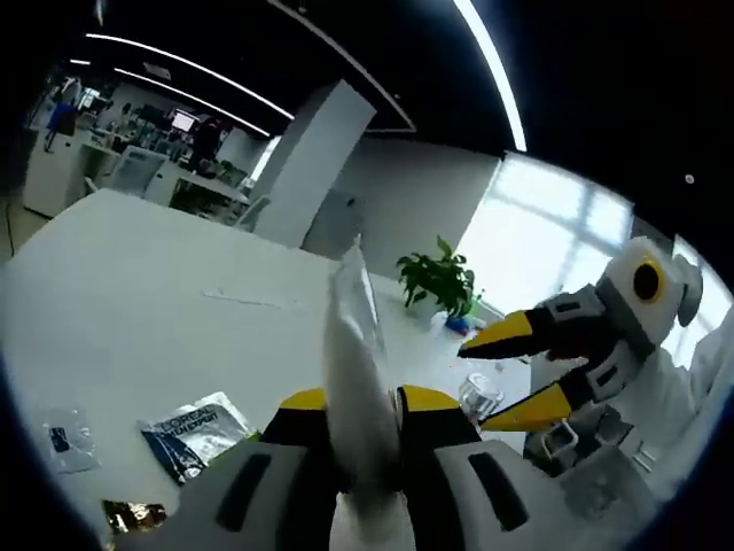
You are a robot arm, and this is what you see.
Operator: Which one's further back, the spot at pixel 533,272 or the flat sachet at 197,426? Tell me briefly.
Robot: It would be the spot at pixel 533,272.
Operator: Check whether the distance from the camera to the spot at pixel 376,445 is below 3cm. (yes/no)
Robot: no
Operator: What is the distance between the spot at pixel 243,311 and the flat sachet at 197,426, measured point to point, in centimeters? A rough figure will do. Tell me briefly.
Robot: Looks like 27cm.
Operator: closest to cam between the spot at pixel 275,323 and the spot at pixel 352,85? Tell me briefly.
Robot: That would be the spot at pixel 275,323.
